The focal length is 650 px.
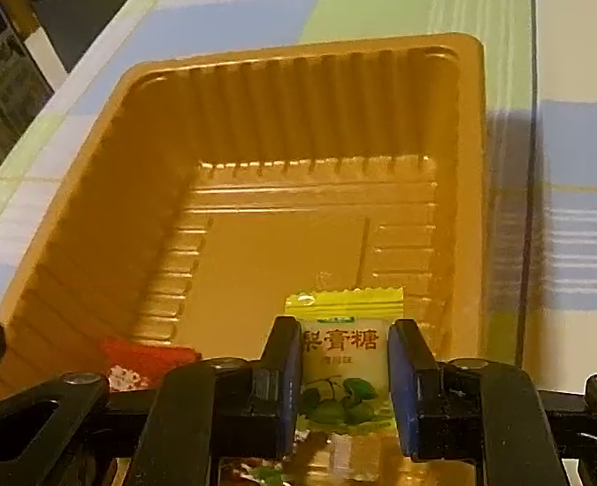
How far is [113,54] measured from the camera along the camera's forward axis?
549mm

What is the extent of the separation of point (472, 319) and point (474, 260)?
26 mm

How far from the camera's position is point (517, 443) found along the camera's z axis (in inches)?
2.92

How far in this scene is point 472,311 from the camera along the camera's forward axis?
226 mm

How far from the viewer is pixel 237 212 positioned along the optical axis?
383mm

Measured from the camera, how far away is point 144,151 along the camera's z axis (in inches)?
15.06

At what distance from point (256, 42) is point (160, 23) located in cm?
12.0

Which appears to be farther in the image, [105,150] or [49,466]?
[105,150]

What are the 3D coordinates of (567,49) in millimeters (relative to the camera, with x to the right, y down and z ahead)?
(177, -126, 397)

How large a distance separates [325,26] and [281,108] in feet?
0.484

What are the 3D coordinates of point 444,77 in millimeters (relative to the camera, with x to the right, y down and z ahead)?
(77, -87, 337)

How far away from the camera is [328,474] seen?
257 mm

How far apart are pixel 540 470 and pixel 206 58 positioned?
1.129ft

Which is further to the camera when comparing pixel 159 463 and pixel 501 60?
pixel 501 60

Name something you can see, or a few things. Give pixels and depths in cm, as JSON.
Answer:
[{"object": "red candy packet", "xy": [134, 354], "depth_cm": 30.4}, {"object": "orange plastic tray", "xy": [170, 131], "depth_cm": 39.6}, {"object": "yellow-green candy packet", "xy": [344, 361], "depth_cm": 13.5}]

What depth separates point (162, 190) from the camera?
38.8 cm

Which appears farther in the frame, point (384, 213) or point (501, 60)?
point (501, 60)

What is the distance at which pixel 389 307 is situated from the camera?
0.466ft
